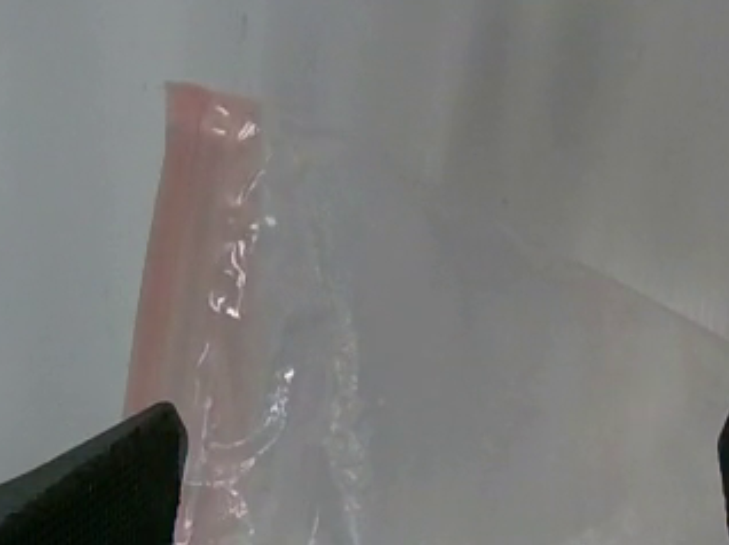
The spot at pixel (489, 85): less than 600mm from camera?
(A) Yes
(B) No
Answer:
A
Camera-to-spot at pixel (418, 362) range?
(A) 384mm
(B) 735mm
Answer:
A
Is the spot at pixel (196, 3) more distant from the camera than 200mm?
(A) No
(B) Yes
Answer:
B
